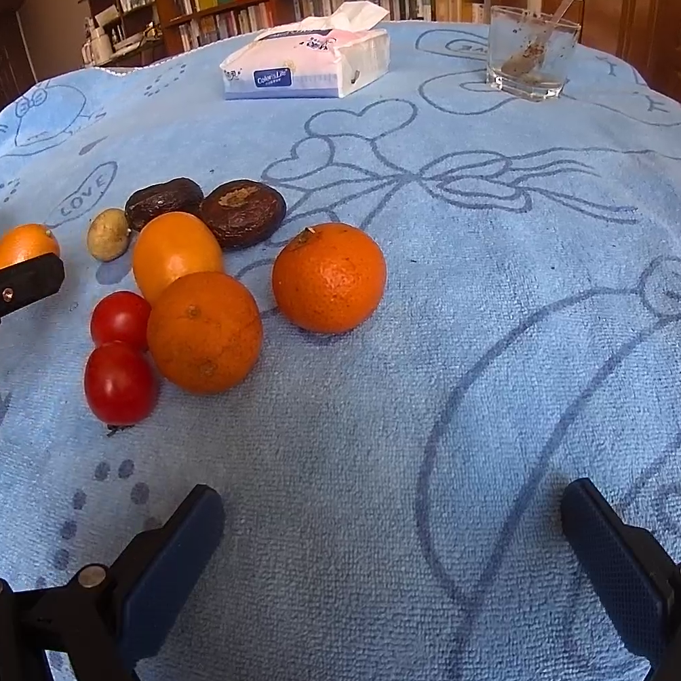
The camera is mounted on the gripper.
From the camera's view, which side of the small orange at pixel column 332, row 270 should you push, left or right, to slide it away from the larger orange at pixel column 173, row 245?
left

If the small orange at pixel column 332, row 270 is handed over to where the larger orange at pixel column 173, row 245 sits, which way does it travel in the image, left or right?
left

